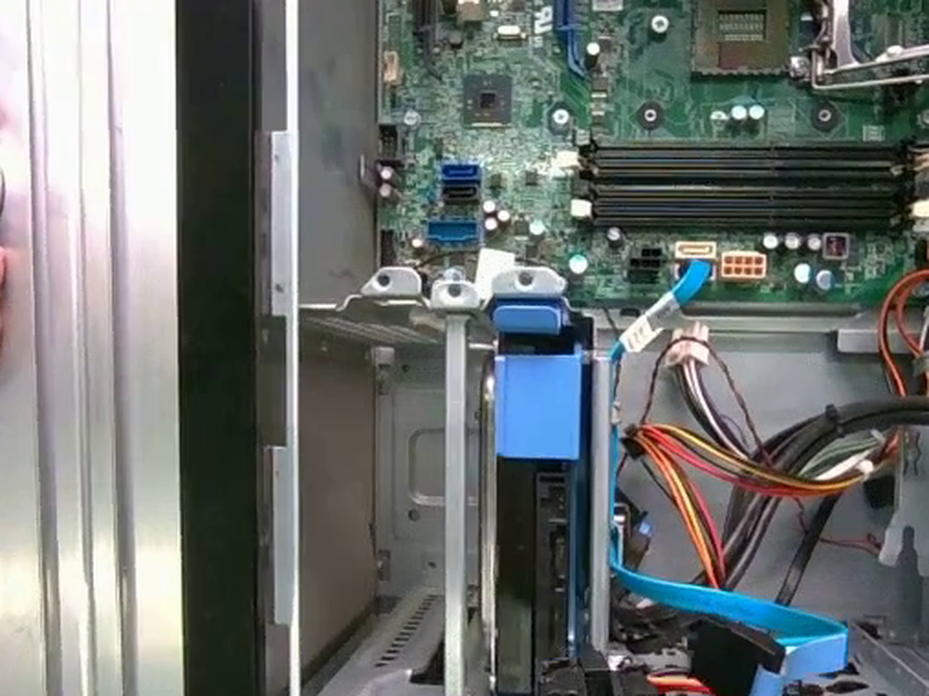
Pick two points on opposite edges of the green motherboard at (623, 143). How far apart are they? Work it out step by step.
Actual size ≈ 22.6 cm
Edge pixels: (382, 143), (920, 143)
Size in pixels = 920 − 382 = 538 px
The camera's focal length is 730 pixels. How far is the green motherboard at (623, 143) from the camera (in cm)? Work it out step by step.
Distance = focal length × actual size / size in pixels = 730 × 22.6 / 538 = 30.7 cm
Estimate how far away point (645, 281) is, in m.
0.317
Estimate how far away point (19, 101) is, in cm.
34.3
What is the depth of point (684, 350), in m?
0.312
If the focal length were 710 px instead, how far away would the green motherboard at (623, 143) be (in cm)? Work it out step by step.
Distance = focal length × actual size / size in pixels = 710 × 22.6 / 538 = 29.8 cm
